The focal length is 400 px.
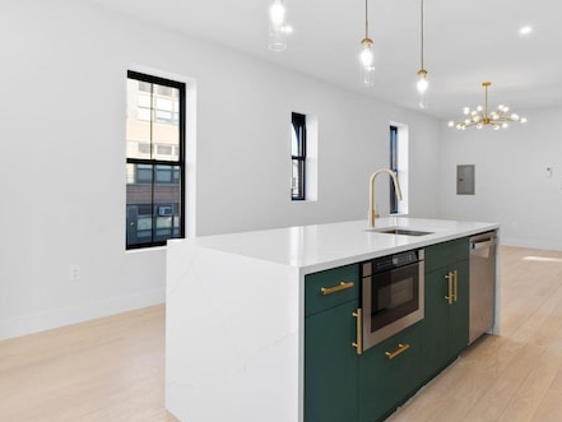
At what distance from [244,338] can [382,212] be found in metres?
5.64

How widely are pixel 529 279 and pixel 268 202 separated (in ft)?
11.0

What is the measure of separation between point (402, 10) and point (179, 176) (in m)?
2.63

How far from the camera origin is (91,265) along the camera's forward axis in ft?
11.2

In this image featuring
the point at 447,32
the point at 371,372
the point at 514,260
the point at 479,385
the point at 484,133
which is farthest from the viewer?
the point at 484,133

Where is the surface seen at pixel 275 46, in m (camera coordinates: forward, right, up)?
(2.14, -0.03, 0.89)

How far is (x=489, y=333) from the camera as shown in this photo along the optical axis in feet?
10.3

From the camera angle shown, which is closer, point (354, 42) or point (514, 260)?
point (354, 42)

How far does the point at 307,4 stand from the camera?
3.31 m

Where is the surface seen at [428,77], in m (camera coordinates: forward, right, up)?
(5.48, 2.05, 1.86)

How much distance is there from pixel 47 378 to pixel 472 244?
109 inches

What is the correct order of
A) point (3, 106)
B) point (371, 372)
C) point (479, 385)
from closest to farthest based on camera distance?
point (371, 372)
point (479, 385)
point (3, 106)

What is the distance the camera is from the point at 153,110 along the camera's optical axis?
3949 millimetres

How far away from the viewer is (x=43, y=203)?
3.12 meters

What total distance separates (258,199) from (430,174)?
506cm

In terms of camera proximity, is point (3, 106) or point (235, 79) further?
point (235, 79)

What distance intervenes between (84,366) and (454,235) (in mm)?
2424

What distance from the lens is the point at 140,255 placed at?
12.3 feet

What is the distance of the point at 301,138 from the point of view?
564cm

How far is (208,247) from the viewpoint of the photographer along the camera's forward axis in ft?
5.98

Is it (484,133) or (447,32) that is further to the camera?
(484,133)

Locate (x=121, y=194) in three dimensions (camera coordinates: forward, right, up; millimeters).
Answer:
(3564, -1414, 152)

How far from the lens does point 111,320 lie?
3402 mm
